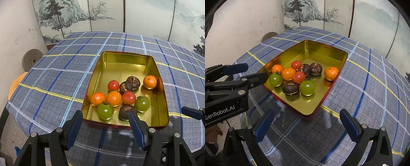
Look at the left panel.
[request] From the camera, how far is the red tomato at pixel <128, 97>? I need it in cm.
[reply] Maybe 19.7 cm.
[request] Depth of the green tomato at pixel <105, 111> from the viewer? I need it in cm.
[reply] The camera is 18.1 cm from the green tomato at pixel <105, 111>.
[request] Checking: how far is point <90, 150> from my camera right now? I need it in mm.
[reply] 152 mm or so.
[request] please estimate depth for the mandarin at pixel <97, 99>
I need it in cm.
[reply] The camera is 19.7 cm from the mandarin at pixel <97, 99>.
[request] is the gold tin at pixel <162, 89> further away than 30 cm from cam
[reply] No
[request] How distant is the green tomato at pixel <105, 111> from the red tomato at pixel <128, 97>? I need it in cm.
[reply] Just about 6.1 cm.
